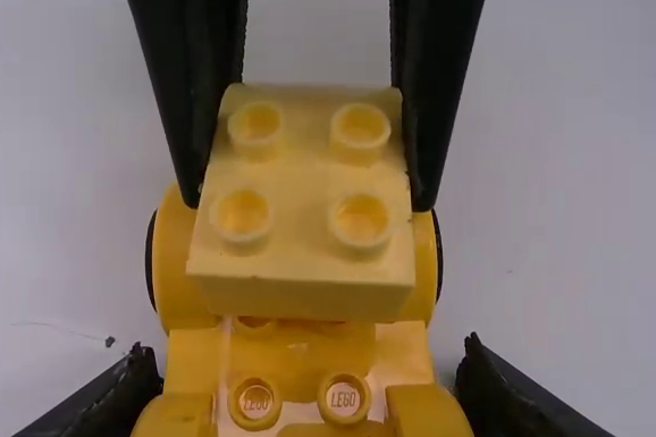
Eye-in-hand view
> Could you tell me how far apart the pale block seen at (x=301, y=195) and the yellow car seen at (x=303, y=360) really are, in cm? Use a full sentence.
The distance of the pale block from the yellow car is about 3.4 centimetres.
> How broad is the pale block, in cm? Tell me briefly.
Width-wise, the pale block comes in at 3.4 centimetres.
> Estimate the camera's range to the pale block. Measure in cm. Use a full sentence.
The distance between the lens and the pale block is 7.3 centimetres.
